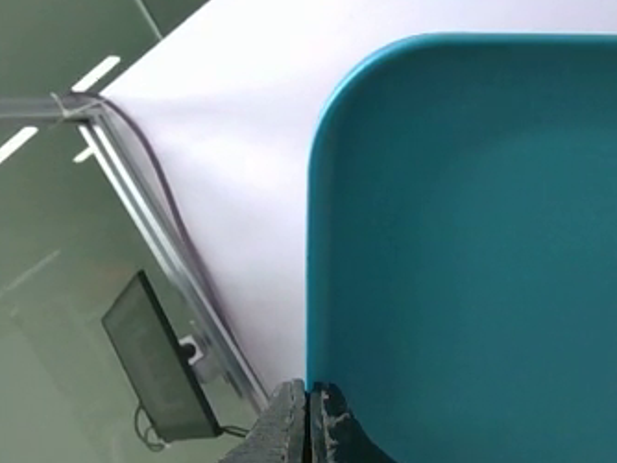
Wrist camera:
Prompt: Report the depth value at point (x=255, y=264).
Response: about 0.826 m

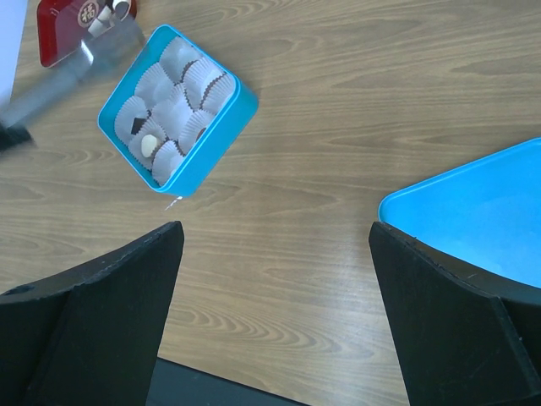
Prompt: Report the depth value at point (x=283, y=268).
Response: about 0.396 m

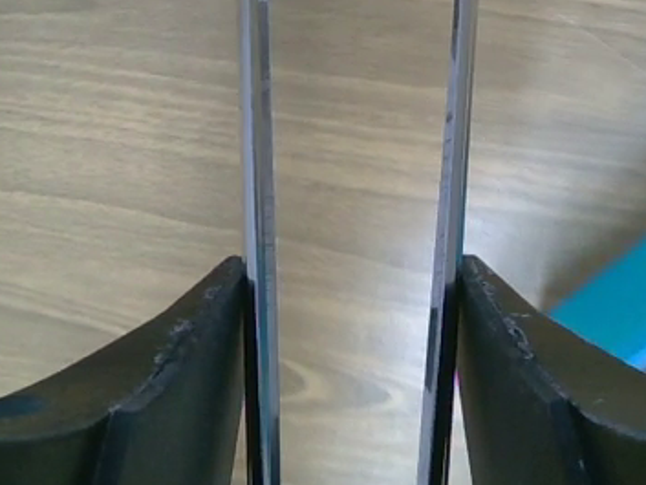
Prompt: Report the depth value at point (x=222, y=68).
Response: about 0.265 m

